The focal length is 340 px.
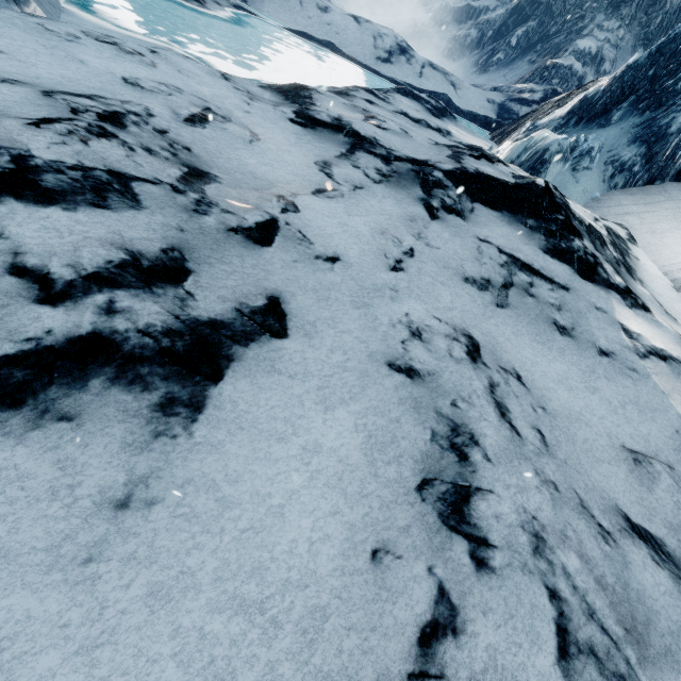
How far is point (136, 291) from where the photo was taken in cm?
292

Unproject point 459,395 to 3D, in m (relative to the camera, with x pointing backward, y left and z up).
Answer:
(-3.72, -1.30, -0.60)

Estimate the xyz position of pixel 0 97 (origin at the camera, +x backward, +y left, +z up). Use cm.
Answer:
(-396, 396, 283)

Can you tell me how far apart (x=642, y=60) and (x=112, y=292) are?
24.8m

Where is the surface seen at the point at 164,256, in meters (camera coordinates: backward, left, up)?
(-3.30, 1.71, 0.81)

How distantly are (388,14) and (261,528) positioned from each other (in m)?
97.4

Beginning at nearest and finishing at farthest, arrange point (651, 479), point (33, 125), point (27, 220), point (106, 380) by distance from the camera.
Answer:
point (106, 380) < point (27, 220) < point (33, 125) < point (651, 479)

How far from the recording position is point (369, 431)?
123 inches

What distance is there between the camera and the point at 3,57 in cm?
511

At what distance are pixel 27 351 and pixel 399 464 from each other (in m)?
2.88

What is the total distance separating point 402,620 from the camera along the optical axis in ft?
7.04

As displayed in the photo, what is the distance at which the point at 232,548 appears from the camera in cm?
216

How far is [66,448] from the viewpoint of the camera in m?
2.12

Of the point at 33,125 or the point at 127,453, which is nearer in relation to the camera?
the point at 127,453

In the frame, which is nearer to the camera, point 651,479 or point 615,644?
point 615,644

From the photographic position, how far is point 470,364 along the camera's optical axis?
4.18 m

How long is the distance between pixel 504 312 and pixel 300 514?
4.84m

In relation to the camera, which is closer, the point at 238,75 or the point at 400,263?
the point at 400,263

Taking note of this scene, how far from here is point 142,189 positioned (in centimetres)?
369

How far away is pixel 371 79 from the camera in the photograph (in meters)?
26.5

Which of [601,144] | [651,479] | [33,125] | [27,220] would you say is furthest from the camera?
[601,144]

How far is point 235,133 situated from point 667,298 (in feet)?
42.5

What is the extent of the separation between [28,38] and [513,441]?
387 inches
